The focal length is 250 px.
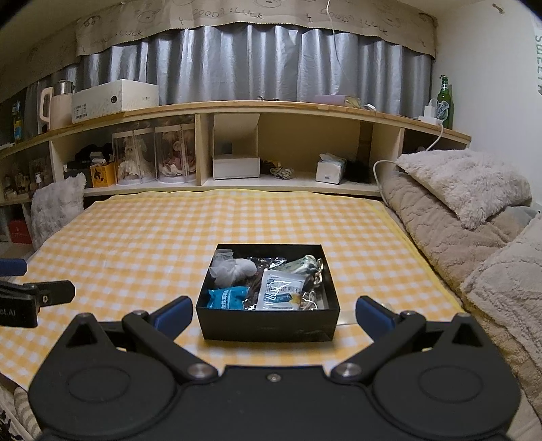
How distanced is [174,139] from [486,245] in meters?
1.063

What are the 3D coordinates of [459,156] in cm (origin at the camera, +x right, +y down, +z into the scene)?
(54.5, -23.5, 57.7)

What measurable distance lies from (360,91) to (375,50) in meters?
0.235

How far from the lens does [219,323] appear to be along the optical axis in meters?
0.333

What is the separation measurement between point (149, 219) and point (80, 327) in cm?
66.0

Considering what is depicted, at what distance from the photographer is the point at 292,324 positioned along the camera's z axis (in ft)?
1.092

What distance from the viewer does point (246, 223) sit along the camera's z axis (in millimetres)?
668

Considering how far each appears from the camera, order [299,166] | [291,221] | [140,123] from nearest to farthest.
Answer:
[291,221]
[140,123]
[299,166]

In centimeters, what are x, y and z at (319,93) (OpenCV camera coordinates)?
(19.2, -62.9, 98.3)

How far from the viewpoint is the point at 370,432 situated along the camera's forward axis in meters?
0.035

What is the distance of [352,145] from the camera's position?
1.036 m

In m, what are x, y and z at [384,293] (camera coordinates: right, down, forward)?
(0.211, 0.115, 0.453)

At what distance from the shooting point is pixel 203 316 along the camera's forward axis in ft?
1.076

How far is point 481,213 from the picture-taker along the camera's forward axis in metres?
0.472

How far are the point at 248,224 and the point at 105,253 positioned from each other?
0.378 meters

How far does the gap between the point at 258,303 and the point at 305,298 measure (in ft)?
0.246

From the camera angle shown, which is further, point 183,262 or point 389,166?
point 389,166

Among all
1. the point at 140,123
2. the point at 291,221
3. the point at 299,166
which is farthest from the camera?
the point at 299,166

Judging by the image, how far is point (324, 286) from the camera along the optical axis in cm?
43.0

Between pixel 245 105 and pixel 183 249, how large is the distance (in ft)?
1.580

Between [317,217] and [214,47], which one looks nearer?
[317,217]

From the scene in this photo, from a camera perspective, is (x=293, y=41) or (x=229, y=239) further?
(x=293, y=41)

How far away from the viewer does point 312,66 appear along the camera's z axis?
3.049ft
